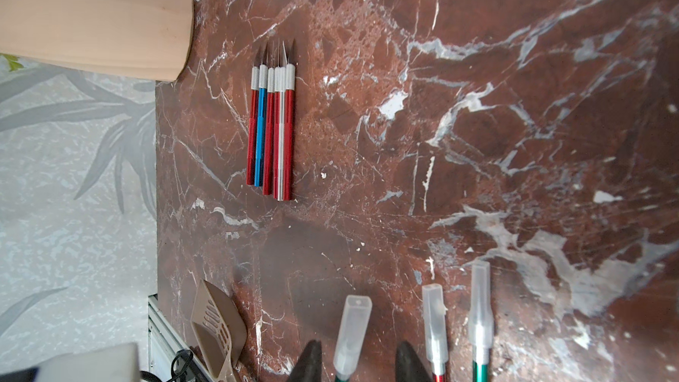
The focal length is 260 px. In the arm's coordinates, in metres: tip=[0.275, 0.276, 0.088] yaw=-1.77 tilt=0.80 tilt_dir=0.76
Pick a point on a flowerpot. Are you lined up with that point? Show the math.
Flowerpot: at (95, 19)
Spot straight below the gripper: (435, 295)
Offset right in the image ≈ -0.362 m
Offset up in the image ≈ 0.239 m
Image right, in the arm's axes = (cos(yaw), sin(yaw)) = (cos(-1.77), sin(-1.77)) = (-0.198, -0.980)
Image up, in the arm's axes = (-sin(yaw), cos(yaw)) = (0.980, -0.198)
Move = offset right · image right + offset up · image up = -0.362 · (-0.198, -0.980) + 0.239 · (0.980, -0.198) = (0.306, 0.307) m
Goal = tip + move = (0.275, 0.276) + (0.306, 0.307) = (0.581, 0.583) m
Distance to move = √(0.306² + 0.307²) = 0.433 m
Lined up (within 0.02 m)? 0.433 ≥ 0.02, so no
